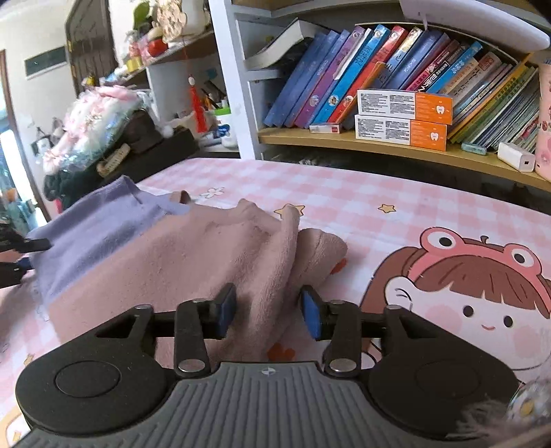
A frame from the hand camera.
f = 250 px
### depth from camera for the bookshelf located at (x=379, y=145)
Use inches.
roughly 13 inches

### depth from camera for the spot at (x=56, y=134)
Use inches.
roughly 64 inches

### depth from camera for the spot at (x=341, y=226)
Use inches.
roughly 10 inches

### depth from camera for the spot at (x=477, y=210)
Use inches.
roughly 9 inches

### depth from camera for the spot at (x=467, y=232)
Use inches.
roughly 8 inches

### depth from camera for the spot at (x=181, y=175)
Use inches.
roughly 19 inches

